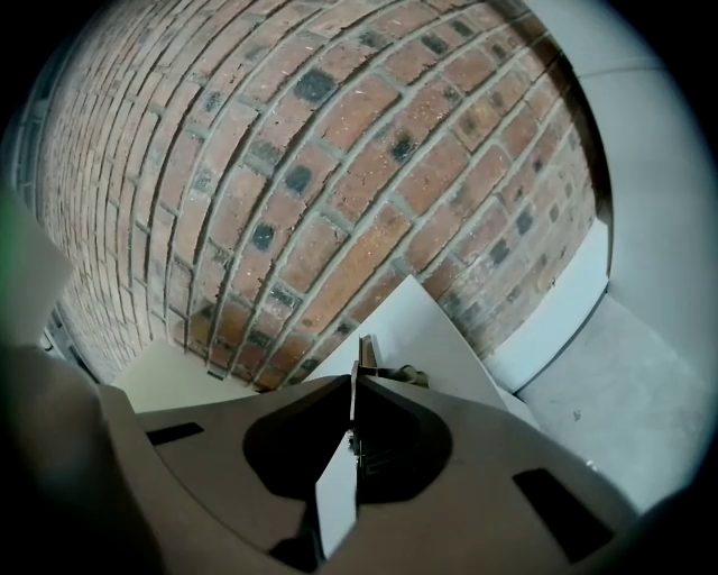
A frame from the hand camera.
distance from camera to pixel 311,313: 10 inches
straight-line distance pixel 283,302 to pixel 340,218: 6 inches
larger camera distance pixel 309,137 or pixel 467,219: pixel 467,219
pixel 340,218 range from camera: 8 inches
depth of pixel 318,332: 11 inches
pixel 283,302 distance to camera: 10 inches
